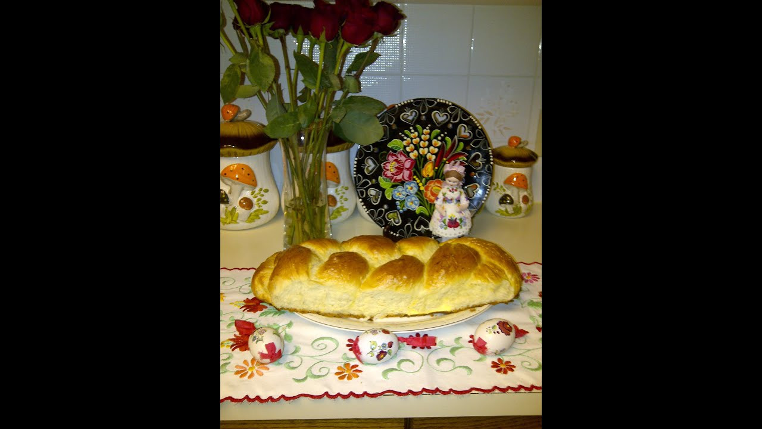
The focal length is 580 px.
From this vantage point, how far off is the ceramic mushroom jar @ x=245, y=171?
110.5 centimetres
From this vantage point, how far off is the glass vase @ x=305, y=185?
95.6 centimetres
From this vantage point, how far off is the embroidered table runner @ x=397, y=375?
72.6 centimetres
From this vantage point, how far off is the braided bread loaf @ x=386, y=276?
81.2 centimetres
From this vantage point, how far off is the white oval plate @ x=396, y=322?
81.9 centimetres
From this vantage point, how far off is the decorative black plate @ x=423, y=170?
112.6 centimetres
